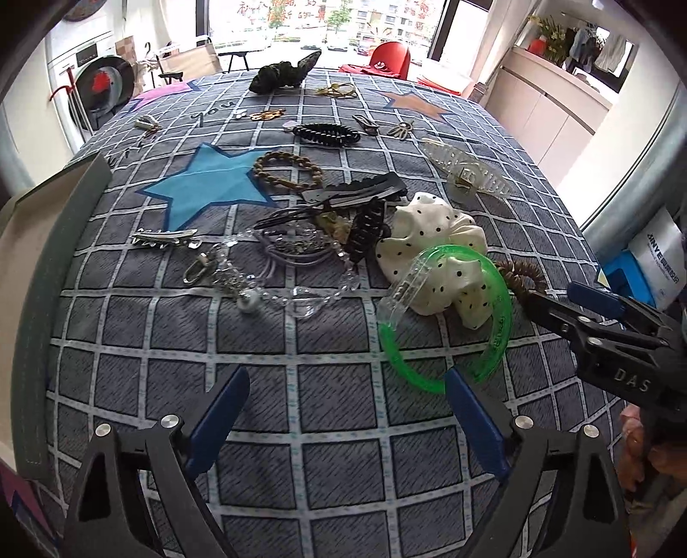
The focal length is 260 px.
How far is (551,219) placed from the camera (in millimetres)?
240

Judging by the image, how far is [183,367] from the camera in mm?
116

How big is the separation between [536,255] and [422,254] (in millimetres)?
156

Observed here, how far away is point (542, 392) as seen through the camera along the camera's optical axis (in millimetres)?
136

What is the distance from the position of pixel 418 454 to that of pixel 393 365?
4.9 centimetres

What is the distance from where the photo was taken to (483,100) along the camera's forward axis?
140.8 centimetres

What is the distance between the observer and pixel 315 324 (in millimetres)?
138

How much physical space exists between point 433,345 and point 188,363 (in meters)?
0.134

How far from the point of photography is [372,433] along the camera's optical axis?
0.115 m

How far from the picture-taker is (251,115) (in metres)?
0.249

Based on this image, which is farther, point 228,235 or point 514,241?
point 514,241

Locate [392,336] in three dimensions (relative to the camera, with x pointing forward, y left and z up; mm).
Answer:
(121, -22, -20)

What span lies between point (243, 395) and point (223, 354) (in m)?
0.030

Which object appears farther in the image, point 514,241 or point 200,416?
point 514,241

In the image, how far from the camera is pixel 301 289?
0.147 meters

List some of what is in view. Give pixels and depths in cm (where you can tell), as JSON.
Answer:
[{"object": "wooden bead bracelet", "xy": [287, 169]}, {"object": "green bangle", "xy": [493, 338]}, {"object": "white polka-dot scrunchie", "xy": [433, 241], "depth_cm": 13.7}, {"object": "clear bead necklace", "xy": [296, 296]}, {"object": "black spiral tie", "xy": [326, 134]}, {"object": "grey-rimmed open box", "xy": [51, 265]}]

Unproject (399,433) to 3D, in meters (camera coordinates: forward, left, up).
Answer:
(0.117, -0.026, -0.069)

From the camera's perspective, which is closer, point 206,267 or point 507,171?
point 206,267
